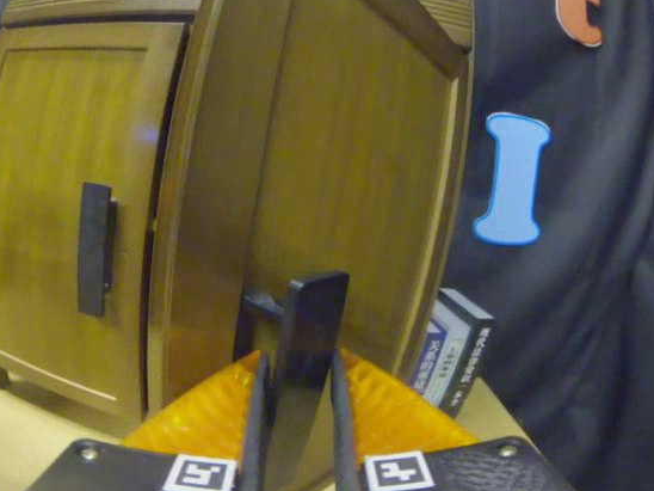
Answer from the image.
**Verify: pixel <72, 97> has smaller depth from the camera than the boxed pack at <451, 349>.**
Yes.

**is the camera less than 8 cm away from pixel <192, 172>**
No.

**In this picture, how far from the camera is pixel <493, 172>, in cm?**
About 65.4 cm.

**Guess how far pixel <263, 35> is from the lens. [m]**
About 0.130 m.

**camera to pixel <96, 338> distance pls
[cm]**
I'd say 31.7 cm.

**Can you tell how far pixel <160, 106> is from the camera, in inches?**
It's about 10.2 in away.

